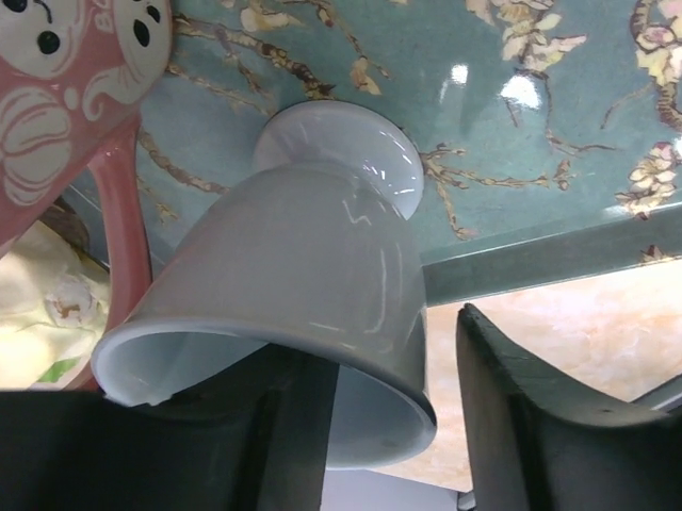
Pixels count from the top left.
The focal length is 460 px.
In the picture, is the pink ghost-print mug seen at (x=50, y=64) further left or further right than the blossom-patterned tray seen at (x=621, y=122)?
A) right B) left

B) left

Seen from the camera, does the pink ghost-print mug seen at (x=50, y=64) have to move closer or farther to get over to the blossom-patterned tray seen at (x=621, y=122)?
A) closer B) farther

B) farther

